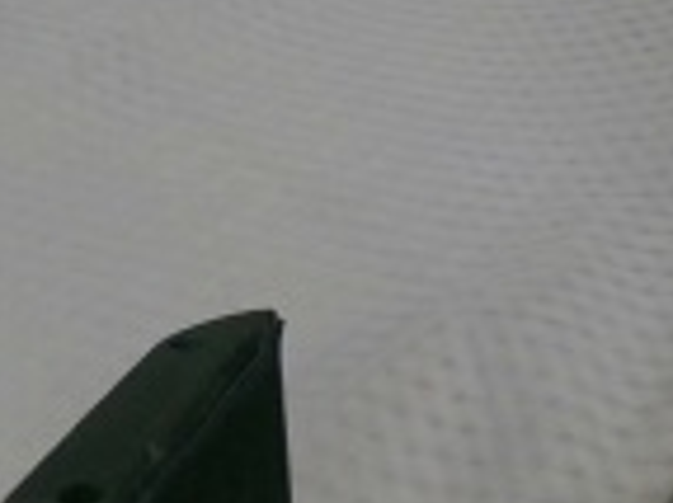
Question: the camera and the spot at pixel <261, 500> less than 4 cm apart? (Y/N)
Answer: N

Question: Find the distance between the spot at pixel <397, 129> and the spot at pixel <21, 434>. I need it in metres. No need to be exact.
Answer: 0.12 m

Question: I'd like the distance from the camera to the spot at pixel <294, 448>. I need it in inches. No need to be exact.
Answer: Its depth is about 8 in.

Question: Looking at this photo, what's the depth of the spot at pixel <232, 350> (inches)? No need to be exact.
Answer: 4 in or so.

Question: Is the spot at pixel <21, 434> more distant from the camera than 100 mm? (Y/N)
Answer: Y

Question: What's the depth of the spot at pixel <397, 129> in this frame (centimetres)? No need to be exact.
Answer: 27 cm.

